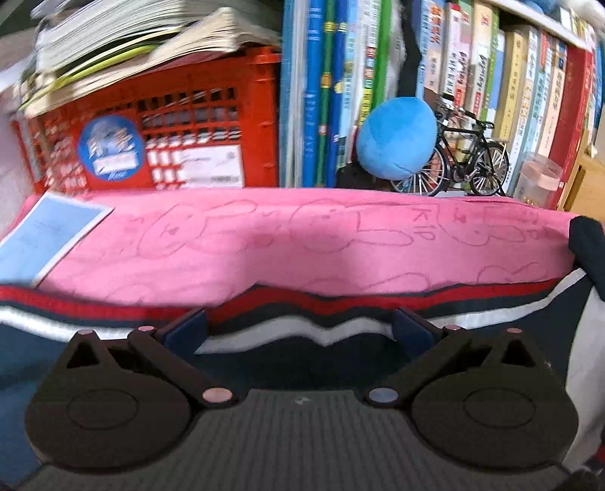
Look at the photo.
Where along the depth axis is the model bicycle at (469,159), counting from the camera? No need to be exact. Answer: 11 inches
How far into the scene is the blue plush ball at (397,138), counting from the camera? No need to be exact. Answer: 8 inches
What's the depth of the spot at pixel (281,91) in this frame? No need to be exact. Answer: 8 inches
Please tell me the depth of the spot at pixel (264,255) as seen from the camera. No need to be exact. Answer: 8 inches
Taking 4 inches as the threshold, is the pink cover at (287,242) beyond it from the camera? Write 1 for yes and 0 for no. Answer: 1
